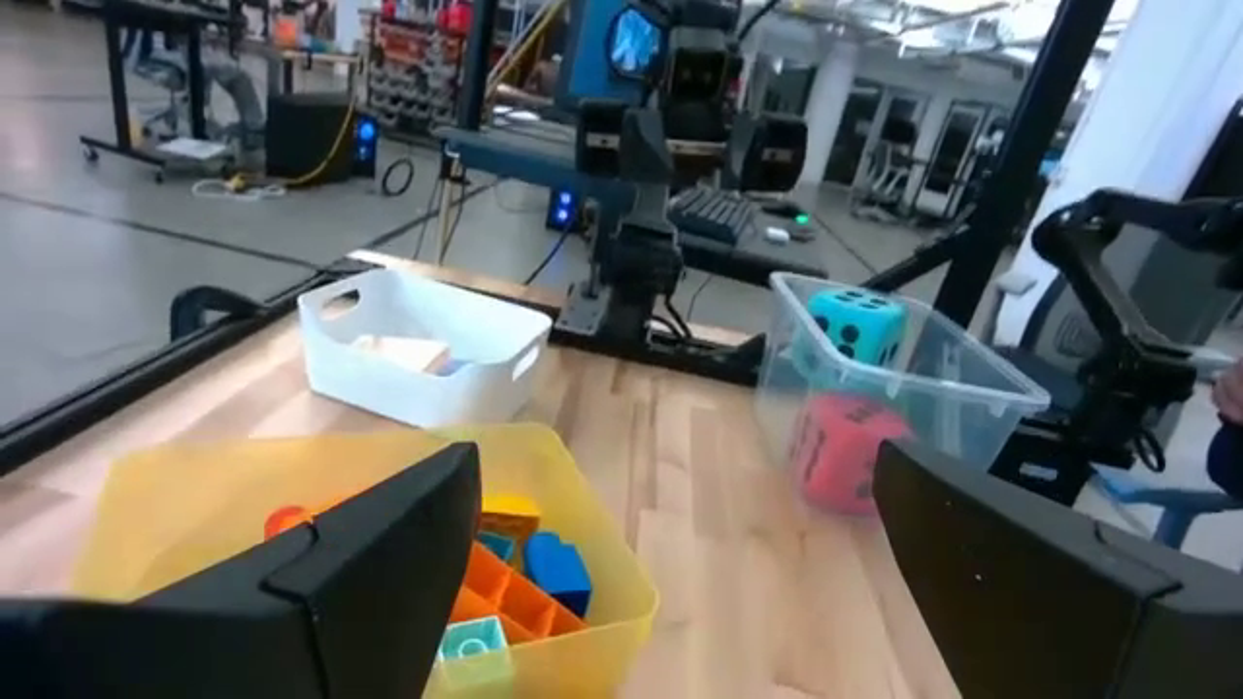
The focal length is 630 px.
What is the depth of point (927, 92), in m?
4.160
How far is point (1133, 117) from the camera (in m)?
1.952
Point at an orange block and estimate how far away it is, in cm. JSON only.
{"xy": [498, 593], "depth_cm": 33.1}
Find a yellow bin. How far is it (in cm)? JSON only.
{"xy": [191, 496], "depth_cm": 36.4}
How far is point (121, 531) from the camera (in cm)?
34.7
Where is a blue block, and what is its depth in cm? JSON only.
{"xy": [550, 556], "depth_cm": 38.6}
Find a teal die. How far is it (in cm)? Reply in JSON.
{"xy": [861, 319], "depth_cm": 56.4}
